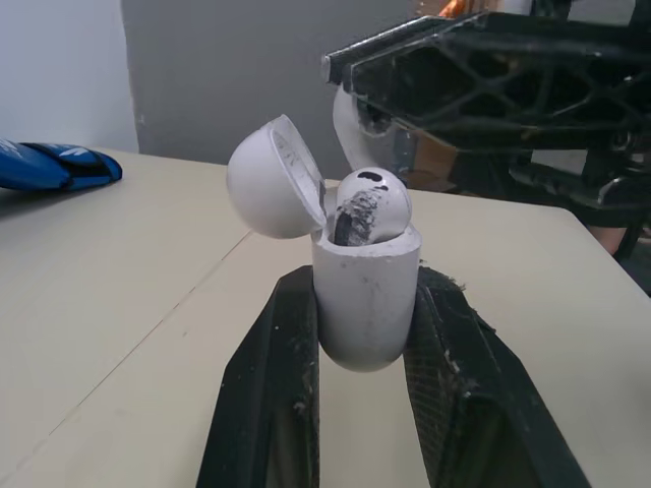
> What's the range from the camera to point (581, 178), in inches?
4.0 inches
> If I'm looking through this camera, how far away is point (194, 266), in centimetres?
36.8 centimetres
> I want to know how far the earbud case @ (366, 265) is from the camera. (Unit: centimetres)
6.7 centimetres
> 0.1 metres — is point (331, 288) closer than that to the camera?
Yes
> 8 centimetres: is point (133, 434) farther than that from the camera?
Yes
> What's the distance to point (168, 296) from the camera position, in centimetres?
32.3 centimetres
